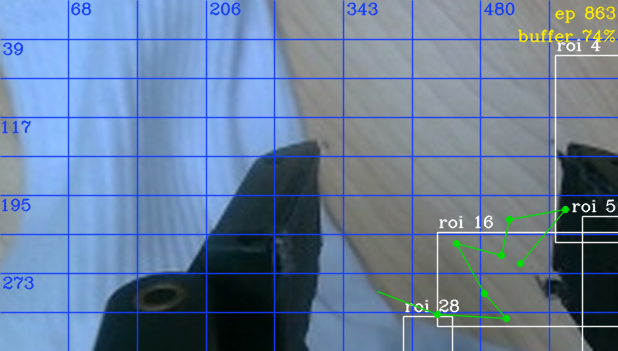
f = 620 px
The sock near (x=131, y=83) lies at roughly 16.6 centimeters from the camera.
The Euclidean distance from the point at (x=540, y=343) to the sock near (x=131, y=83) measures 12.5 centimeters.
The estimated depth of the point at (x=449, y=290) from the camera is 15.9 centimeters.
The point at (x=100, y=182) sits 15.6 centimeters from the camera.
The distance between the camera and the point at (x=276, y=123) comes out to 17.3 centimeters.
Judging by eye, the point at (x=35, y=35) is 18.1 centimeters from the camera.
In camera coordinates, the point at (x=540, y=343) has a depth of 15.3 centimeters.
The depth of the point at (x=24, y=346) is 14.3 centimeters.
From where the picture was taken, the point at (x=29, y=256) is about 15.5 centimeters away.
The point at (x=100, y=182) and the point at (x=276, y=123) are 4.7 centimeters apart.
